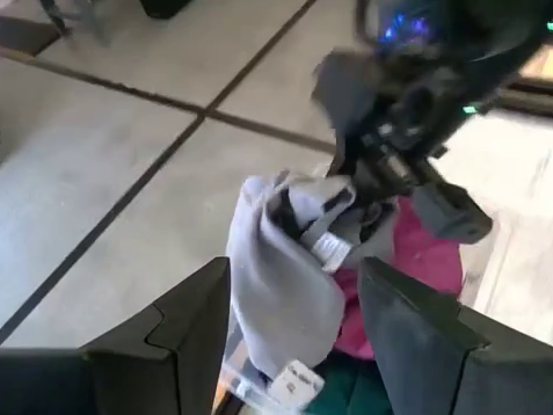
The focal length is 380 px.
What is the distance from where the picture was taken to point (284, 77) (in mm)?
2325

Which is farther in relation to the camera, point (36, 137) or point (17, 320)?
point (36, 137)

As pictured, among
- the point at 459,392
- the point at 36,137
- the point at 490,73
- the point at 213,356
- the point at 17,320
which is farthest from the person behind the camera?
the point at 36,137

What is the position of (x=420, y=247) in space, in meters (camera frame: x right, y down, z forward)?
(0.129, 0.036, 0.340)

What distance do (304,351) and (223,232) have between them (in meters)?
1.430

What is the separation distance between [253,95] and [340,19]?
2.960ft

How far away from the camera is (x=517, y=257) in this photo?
0.461 metres

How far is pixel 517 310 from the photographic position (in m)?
0.426

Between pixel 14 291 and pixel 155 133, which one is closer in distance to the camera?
pixel 14 291

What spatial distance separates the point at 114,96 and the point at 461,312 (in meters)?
2.911

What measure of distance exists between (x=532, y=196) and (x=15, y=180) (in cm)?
264.0

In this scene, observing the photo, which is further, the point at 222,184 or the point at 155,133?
the point at 155,133

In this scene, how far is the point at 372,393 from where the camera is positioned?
1.021 ft

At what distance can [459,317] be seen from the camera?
70 mm

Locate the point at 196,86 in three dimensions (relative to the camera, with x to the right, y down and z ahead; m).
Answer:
(-0.530, -0.799, 2.464)

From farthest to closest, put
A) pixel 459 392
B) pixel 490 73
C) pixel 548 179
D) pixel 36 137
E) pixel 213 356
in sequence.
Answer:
pixel 36 137 > pixel 548 179 > pixel 490 73 > pixel 213 356 > pixel 459 392

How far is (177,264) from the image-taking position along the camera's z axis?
1644mm

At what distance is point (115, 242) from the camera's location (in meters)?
1.799

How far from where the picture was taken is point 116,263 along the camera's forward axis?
67.66 inches

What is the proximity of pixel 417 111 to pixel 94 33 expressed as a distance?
383.1 centimetres

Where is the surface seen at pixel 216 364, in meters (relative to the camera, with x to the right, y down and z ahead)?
(-0.014, 0.036, 0.085)

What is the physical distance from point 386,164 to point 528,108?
1.533ft

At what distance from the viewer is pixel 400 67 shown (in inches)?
9.29
